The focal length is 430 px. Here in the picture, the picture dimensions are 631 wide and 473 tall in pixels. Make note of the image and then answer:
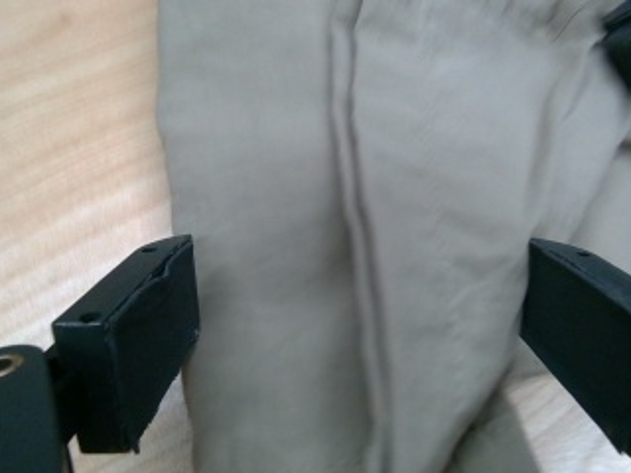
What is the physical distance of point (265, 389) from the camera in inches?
3.85

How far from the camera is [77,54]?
6.56 inches

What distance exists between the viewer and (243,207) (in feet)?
0.406

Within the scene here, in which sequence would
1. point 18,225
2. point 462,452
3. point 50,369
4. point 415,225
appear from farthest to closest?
point 18,225 → point 415,225 → point 462,452 → point 50,369

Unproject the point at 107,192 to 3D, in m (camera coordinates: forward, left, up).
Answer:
(0.139, 0.068, 0.014)

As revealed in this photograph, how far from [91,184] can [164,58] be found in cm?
5.5

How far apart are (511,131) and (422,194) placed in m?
0.045

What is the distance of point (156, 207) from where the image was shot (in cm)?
13.1

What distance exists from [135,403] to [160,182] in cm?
8.3

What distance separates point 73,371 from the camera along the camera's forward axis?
6.3cm

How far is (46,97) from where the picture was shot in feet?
0.515

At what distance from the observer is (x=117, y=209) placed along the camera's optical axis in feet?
0.446

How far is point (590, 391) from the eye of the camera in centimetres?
7.3

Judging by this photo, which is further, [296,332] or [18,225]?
[18,225]

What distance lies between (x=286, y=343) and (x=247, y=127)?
0.074 m

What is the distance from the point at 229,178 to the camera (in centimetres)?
13.0

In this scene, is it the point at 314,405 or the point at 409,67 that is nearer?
the point at 314,405

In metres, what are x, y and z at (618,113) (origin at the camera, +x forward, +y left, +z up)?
(0.143, -0.103, 0.042)

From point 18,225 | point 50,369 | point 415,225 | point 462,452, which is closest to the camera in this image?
point 50,369

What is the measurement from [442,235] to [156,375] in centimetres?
7.3

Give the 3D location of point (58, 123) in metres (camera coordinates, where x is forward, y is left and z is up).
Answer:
(0.152, 0.091, 0.040)

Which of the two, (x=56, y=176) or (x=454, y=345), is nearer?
(x=454, y=345)
